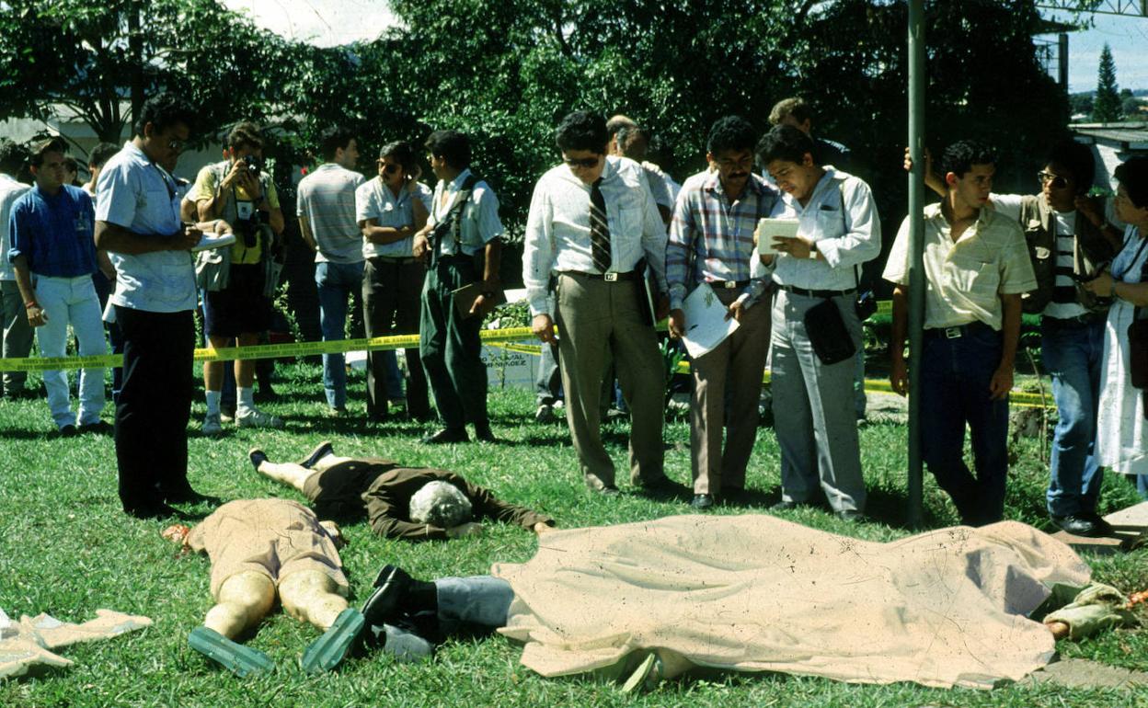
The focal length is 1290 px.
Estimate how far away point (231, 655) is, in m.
4.42
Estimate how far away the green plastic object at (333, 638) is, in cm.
438.7
